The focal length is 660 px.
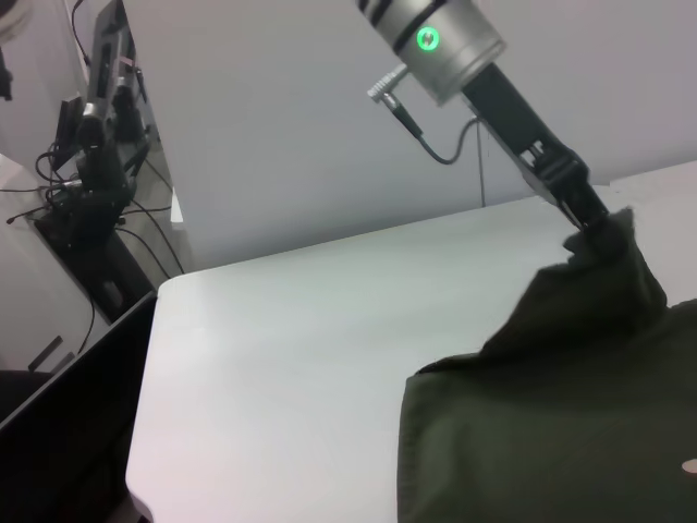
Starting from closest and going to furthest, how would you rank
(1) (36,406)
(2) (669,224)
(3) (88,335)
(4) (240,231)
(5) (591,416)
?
(5) (591,416) < (1) (36,406) < (2) (669,224) < (4) (240,231) < (3) (88,335)

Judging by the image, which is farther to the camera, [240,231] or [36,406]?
[240,231]

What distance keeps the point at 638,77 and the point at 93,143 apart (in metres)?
1.205

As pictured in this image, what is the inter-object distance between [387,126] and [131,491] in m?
0.537

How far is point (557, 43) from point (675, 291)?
14.97 inches

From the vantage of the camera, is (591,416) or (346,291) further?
(346,291)

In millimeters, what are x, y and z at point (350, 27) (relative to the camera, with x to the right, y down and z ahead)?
(-5, -279, 784)

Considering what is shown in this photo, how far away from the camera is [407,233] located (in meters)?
0.852

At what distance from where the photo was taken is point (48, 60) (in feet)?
8.450

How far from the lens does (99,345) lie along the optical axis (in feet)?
2.331

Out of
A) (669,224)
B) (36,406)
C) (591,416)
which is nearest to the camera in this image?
(591,416)

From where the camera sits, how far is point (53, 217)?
5.748 feet

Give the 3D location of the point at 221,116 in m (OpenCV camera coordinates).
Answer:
(-0.162, -0.180, 0.806)

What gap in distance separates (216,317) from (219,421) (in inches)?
7.74

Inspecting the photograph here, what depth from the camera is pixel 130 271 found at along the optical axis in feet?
6.247

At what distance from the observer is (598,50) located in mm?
845

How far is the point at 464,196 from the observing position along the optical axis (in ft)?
2.954

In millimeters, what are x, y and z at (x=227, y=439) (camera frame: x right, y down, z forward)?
(-99, 137, 516)

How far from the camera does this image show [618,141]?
0.903 metres

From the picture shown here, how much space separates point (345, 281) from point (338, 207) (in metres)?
0.163

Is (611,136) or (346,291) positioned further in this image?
(611,136)

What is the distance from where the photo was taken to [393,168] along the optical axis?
0.868 metres

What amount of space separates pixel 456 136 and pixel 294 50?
0.235 metres
